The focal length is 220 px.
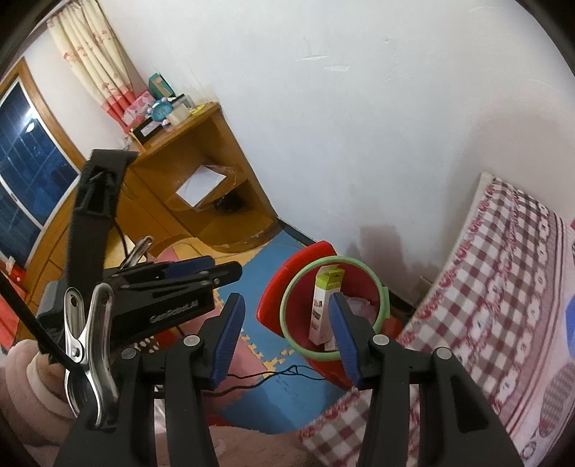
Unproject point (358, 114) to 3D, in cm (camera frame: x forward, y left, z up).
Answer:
(34.3, -12.8, 23.2)

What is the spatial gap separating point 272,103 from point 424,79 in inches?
15.58

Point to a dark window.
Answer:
(28,158)

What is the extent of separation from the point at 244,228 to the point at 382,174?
972 mm

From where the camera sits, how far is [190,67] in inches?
23.06

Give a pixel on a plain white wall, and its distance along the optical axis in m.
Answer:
[359,107], 0.329 m

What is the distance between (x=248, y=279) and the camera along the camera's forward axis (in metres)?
1.196

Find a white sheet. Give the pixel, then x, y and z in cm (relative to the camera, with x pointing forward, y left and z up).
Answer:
(201, 186), at (103.0, 43.3, 27.1)

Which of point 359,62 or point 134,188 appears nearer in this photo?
point 359,62

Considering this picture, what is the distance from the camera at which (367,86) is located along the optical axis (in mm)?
279

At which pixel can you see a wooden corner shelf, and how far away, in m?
(201, 151), 1.104 m

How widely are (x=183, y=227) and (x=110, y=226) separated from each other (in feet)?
4.422

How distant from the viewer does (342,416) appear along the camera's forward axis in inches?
5.31

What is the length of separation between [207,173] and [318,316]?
0.914m

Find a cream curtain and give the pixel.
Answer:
(93,61)

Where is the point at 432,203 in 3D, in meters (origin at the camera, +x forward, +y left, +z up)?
(0.359, -0.279, 0.074)

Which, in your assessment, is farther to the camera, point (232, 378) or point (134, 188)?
point (134, 188)

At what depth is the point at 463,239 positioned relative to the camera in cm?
18.2

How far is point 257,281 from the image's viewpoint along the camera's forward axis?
1.169 meters

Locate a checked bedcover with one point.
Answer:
[503,287]

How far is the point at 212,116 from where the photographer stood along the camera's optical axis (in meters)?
0.713

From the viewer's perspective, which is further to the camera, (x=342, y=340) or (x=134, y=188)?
(x=134, y=188)

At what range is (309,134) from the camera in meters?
0.492
